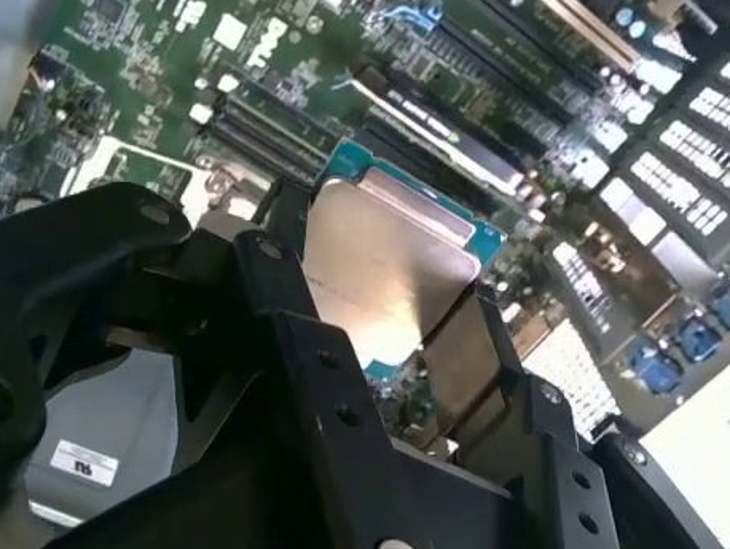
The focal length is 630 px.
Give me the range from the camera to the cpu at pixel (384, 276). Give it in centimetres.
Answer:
14.5
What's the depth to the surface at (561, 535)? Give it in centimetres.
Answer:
7.8
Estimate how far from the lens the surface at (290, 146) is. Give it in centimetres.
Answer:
34.1
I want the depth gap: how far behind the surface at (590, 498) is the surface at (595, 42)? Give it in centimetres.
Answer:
21.9
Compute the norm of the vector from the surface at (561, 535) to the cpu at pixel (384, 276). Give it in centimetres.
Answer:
7.7
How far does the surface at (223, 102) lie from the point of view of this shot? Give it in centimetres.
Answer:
31.9
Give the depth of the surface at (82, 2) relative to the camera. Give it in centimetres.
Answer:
30.5
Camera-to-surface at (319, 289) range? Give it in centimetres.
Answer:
14.6
